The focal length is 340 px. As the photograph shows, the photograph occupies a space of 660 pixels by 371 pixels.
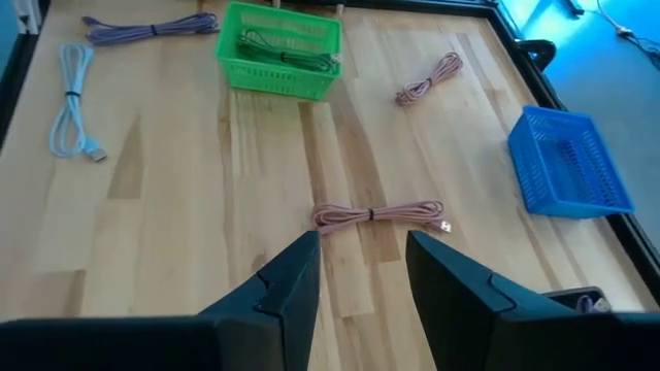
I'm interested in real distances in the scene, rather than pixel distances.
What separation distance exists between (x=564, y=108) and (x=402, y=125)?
29.1cm

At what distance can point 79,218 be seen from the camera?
325 mm

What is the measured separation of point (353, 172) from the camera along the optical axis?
41.7 centimetres

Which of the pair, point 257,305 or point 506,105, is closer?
point 257,305

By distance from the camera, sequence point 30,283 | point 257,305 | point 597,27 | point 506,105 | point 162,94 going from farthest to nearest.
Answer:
point 597,27 → point 506,105 → point 162,94 → point 30,283 → point 257,305

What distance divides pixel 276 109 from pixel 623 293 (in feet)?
1.62

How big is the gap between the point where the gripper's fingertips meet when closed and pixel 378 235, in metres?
0.28

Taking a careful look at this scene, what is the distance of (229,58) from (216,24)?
13.3 centimetres

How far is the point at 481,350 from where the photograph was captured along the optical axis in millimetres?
63

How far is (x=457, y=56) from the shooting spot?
0.56m

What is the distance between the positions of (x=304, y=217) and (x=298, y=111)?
15.3 cm

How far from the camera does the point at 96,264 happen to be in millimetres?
309

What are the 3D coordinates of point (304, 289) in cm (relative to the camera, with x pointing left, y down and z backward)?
(0.7, 2.4, -7.6)

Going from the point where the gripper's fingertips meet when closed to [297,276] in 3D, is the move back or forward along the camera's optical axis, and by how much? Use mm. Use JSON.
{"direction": "back", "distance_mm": 37}

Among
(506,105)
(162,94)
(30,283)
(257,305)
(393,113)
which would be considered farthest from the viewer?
(506,105)

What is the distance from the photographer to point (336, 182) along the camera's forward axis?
1.329ft

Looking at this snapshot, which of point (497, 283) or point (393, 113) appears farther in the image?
point (393, 113)

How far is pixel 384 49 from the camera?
54.6cm

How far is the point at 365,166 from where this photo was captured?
42.6 centimetres

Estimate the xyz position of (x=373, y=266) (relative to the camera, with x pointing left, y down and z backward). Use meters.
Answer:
(-0.040, 0.087, -0.364)

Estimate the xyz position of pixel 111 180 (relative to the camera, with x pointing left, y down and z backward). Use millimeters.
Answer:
(237, -6, -350)

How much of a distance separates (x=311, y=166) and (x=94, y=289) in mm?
248

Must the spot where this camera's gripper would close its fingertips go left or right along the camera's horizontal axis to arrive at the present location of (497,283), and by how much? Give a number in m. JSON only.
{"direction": "right", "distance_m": 0.023}

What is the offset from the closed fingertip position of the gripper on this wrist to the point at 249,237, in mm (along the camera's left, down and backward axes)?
(103, 35, -242)

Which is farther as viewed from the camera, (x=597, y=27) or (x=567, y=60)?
(x=597, y=27)

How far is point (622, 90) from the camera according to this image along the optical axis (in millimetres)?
2201

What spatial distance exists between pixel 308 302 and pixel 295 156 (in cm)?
34.0
